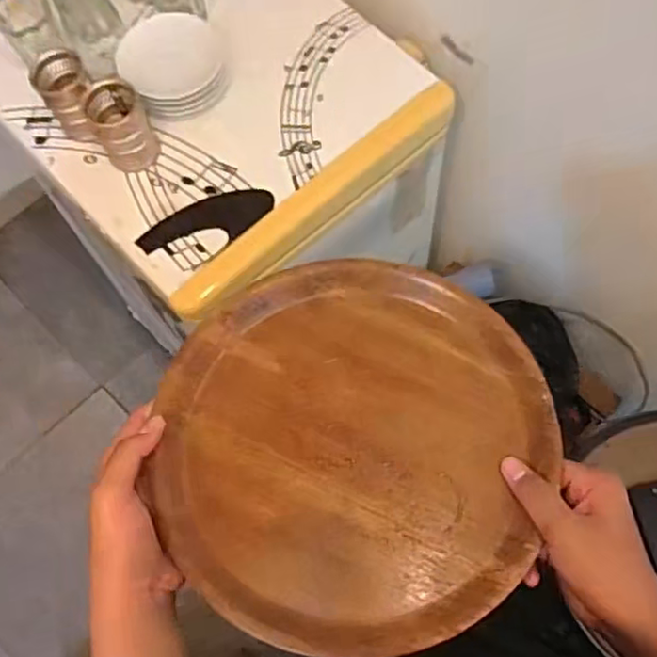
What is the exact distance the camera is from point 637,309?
1.009m

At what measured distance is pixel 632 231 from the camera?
0.952m

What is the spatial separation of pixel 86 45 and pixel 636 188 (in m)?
0.816

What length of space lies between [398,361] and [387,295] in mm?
54

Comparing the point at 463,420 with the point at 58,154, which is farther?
the point at 58,154

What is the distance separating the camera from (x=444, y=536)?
1.350ft

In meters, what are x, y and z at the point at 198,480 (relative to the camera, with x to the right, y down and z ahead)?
(-0.095, 0.113, 0.434)

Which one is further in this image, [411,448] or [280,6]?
[280,6]

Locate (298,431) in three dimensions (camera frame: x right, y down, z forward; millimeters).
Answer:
(-22, 80, 452)

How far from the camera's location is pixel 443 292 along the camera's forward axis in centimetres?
48.4

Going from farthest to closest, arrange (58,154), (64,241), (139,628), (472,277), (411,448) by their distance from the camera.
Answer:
(64,241)
(472,277)
(58,154)
(411,448)
(139,628)

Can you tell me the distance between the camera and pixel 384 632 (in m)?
0.375

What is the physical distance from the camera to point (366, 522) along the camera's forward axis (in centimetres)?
41.7

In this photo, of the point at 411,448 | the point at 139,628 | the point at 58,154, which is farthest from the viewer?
the point at 58,154

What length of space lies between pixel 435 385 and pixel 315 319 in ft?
0.348

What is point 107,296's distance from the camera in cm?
172.2

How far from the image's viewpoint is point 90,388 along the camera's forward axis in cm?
167.5

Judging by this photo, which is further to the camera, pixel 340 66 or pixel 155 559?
pixel 340 66

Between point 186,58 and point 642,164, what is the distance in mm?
658

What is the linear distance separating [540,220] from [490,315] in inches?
26.52

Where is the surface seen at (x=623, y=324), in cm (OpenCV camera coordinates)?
(51.5, -0.1, 105.0)

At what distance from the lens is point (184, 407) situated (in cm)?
45.6

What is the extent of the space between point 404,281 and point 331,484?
169 millimetres
